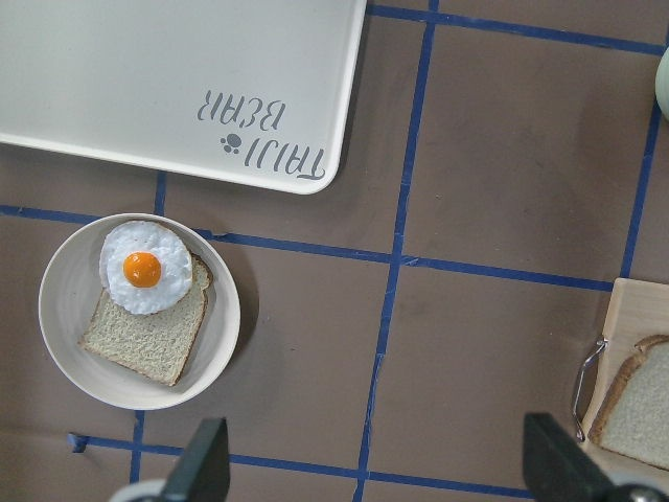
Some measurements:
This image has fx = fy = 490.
What's nearer the camera in this picture, the spot at (544, 428) or the spot at (401, 194)?
Answer: The spot at (544, 428).
How far apart, point to point, are the round cream-white plate at (64, 314) and the brown paper table cover at (470, 188)? (Unit: mm)
Answer: Around 427 millimetres.
What's the depth of the round cream-white plate at (64, 314) in this frame? (Unit: mm)
Answer: Around 489 millimetres.
